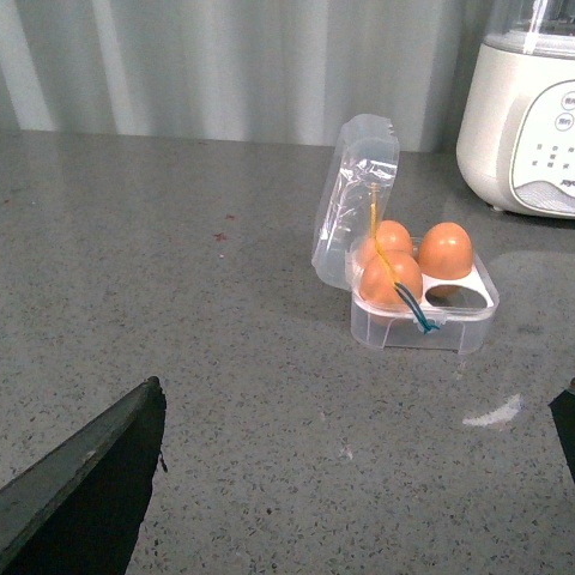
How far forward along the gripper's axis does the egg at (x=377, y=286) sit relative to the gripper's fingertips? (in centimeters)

About 19.9 cm.

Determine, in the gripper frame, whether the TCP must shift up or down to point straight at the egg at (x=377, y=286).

Down.

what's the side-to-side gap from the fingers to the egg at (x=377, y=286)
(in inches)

Right 1.3 in.

